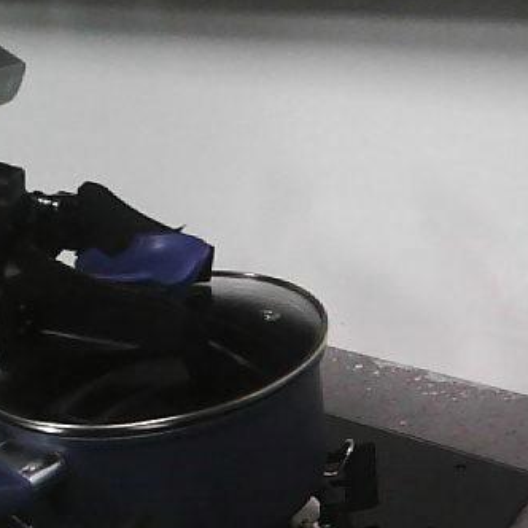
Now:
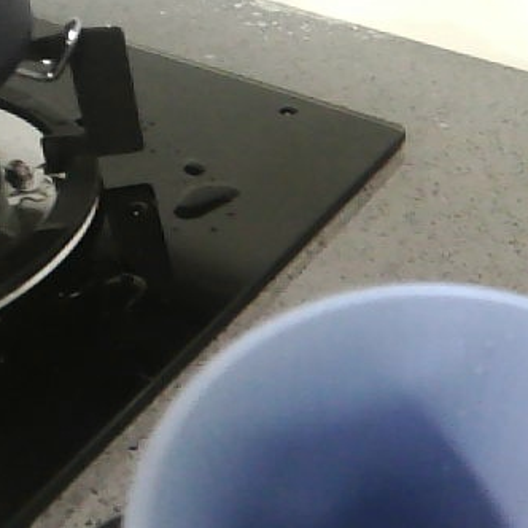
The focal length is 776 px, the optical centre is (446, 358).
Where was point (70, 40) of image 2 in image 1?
[348, 452]
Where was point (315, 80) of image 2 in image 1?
[475, 436]
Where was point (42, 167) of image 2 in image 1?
[316, 521]
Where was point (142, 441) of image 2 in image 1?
out of view
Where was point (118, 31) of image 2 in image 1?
[373, 444]
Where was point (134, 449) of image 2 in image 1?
out of view
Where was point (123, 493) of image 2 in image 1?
out of view
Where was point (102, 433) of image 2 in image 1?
out of view
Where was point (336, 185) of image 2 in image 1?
[497, 521]
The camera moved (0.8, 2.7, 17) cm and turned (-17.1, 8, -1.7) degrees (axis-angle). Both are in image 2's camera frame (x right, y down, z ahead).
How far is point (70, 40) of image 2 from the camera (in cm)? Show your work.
Same point in image 1: (348, 452)
Lens distortion: small
Corrected for the turn = (348, 452) rotated by (17.1, -8, 1.7) degrees = (234, 213)
Disparity in y = 213 - 40 = 173 px
Pixels from centre = 213 - 358 = -145 px
Depth = (focal length * move down - pixels from centre * move ahead) / disparity = (776 * 2.7 - (-145) * 17) / 173 = (2095.2 - (-2465)) / 173 = 4560.2 / 173 = 26.4 cm
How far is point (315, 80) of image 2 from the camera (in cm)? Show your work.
Same point in image 1: (475, 436)
Lens distortion: small
Corrected for the turn = (475, 436) rotated by (17.1, -8, 1.7) degrees = (366, 201)
Disparity in y = 201 - 80 = 121 px
Pixels from centre = 201 - 358 = -157 px
Depth = (focal length * move down - pixels from centre * move ahead) / disparity = (776 * 2.7 - (-157) * 17) / 121 = (2095.2 - (-2669)) / 121 = 4764.2 / 121 = 39.4 cm
